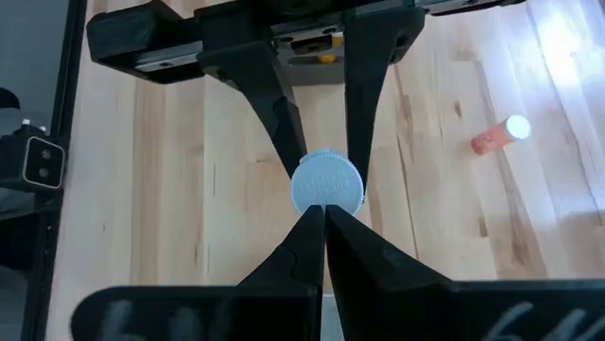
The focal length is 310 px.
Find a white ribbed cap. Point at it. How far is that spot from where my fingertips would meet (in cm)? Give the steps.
Where the fingertips would meet: at (331, 221), depth: about 10.9 cm
White ribbed cap: at (326, 184), depth: about 10.8 cm
Forward = object depth - fingertip depth = 10.8 - 10.9 = -0.1 cm
Right of the fingertips: about -0.2 cm
Down from the fingertips: about -1.3 cm
Total distance = sqrt(forward^2 + right^2 + down^2) = sqrt((-0.1)^2 + (-0.2)^2 + (-1.3)^2) = 1.3 cm
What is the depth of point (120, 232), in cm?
30.5
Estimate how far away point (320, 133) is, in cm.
35.2
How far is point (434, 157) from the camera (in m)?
0.355
